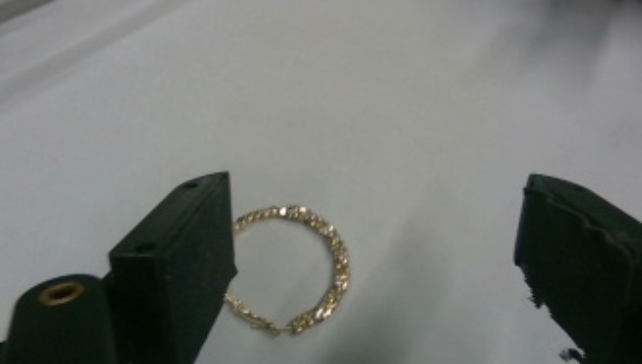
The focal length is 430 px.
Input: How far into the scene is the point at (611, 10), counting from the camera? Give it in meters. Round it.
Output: 0.28 meters
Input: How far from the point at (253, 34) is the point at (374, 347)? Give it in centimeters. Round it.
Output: 15 centimeters
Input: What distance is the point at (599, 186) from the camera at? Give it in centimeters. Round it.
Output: 18 centimeters
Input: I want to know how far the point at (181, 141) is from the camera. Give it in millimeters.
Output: 163 millimeters
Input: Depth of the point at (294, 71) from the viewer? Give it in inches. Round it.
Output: 8 inches
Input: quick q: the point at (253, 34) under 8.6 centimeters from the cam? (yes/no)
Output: no
